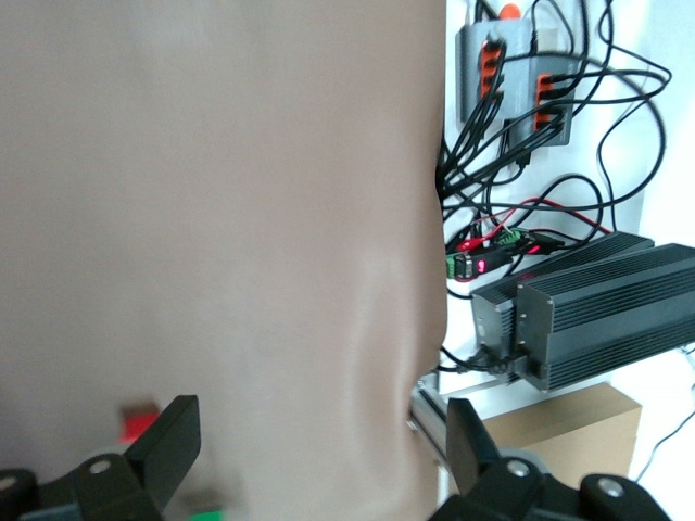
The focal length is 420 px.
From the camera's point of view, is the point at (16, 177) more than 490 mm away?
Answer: No
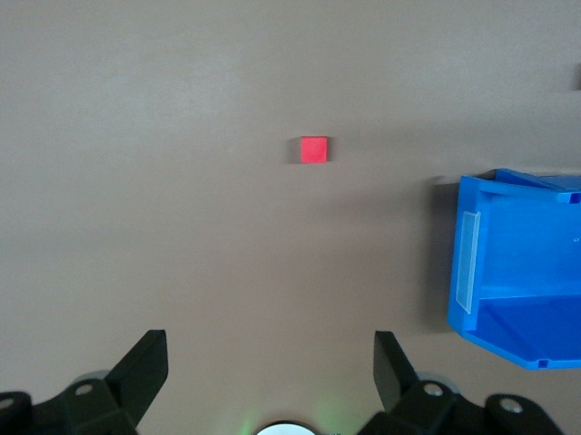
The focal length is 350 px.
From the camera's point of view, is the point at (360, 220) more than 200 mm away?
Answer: Yes
